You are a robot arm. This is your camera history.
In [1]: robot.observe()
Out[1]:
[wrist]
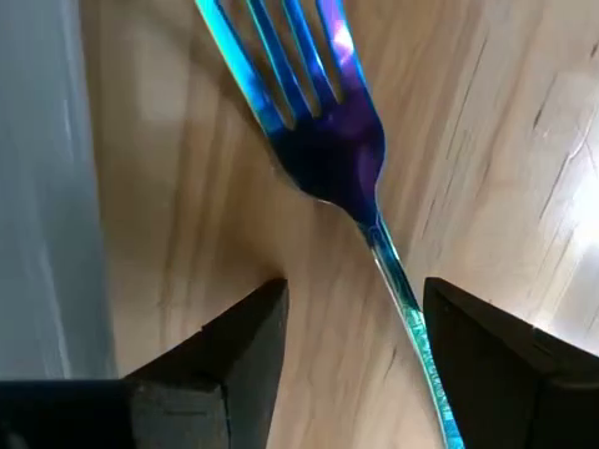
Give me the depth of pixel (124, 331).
9.6 cm.
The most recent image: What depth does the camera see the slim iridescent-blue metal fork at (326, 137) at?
I'd say 8.4 cm.
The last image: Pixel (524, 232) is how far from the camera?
Maybe 10.1 cm.
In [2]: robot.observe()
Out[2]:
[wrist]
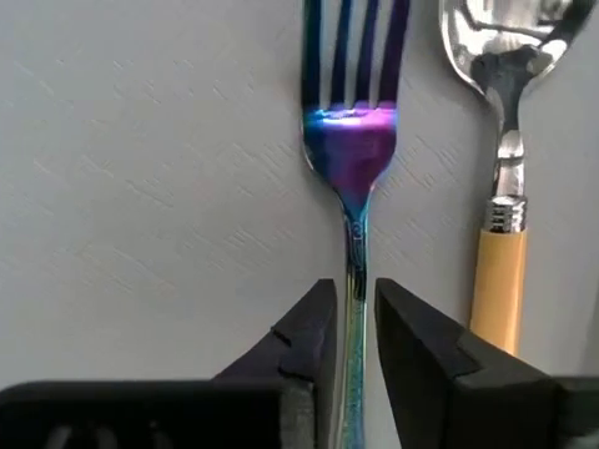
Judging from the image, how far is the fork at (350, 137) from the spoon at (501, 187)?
Just about 4.5 cm.
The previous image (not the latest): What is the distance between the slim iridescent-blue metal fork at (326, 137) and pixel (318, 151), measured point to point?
Best guess: 0.3 cm.
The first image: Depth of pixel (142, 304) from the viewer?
Depth: 9.4 cm.
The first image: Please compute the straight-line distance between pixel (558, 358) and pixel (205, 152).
I get 7.3 cm.
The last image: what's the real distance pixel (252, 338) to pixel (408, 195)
Somewhere around 5.9 cm.
